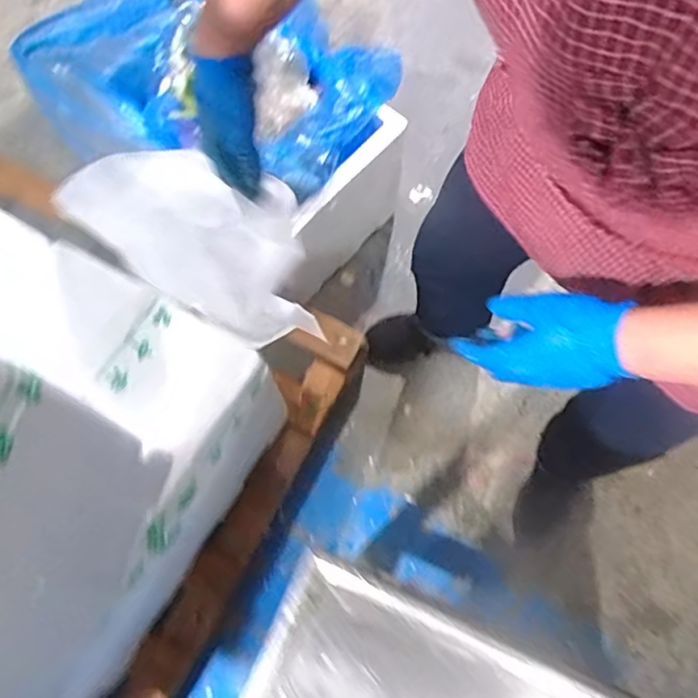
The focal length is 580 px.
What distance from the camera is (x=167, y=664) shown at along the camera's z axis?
995 millimetres

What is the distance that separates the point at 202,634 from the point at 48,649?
48.5 centimetres

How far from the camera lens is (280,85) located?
1030 millimetres

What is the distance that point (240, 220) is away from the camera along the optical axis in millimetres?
734

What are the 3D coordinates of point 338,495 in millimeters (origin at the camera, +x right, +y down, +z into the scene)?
(-22, 299, 1190)

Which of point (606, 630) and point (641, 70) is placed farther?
point (606, 630)

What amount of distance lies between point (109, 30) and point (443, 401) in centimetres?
95.7

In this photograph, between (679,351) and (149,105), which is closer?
(679,351)

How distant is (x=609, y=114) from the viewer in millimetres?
235

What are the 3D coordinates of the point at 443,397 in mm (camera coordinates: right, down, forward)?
(201, 104, 1246)

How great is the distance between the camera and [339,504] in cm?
118.3

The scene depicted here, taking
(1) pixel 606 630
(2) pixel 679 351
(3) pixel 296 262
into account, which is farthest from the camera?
(1) pixel 606 630

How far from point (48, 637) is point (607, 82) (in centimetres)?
65.9

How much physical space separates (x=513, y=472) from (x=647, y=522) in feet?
0.90

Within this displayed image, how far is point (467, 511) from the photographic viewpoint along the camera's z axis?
1172 millimetres

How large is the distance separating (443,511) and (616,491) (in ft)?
1.15

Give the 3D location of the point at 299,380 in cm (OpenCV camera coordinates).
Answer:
(-9.6, 6.0, 113.3)

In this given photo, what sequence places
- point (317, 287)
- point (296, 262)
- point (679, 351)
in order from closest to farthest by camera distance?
point (679, 351) → point (296, 262) → point (317, 287)

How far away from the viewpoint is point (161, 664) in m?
0.99

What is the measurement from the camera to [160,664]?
98.9 cm

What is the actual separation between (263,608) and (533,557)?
1.734ft

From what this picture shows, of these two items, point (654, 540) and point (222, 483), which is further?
point (654, 540)

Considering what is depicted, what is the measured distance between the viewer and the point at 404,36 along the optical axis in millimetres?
1614
